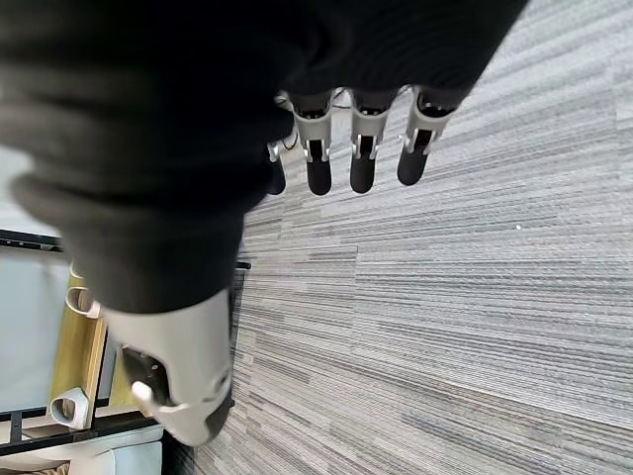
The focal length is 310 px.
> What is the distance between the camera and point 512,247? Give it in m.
0.559 meters
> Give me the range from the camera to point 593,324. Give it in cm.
46.6 centimeters
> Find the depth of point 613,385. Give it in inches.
17.2 inches
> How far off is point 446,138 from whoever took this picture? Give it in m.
0.676 meters
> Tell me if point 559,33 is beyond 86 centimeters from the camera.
no
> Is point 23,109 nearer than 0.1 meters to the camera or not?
yes
